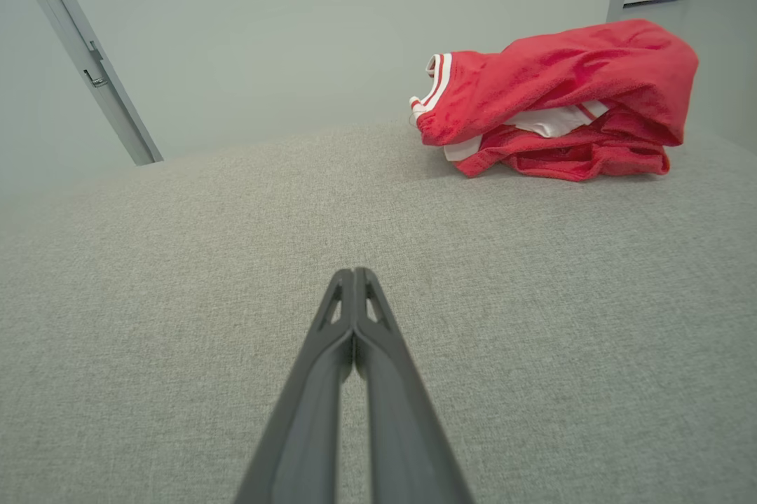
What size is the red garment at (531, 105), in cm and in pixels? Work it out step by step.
Real size ≈ 17.7 cm
Endpoints: (415, 114), (689, 93)
Apparent size = √((689 - 415)² + (114 - 93)²) = 275 px
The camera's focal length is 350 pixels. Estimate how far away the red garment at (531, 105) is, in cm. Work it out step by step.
Distance from the camera = focal length · real size / apparent size = 350 · 17.7 / 275 = 22.5 cm
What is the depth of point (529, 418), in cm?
15.6
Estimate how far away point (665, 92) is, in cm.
21.0
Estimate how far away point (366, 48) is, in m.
0.65
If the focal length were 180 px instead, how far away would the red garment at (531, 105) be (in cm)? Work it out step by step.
Distance from the camera = focal length · real size / apparent size = 180 · 17.7 / 275 = 11.6 cm
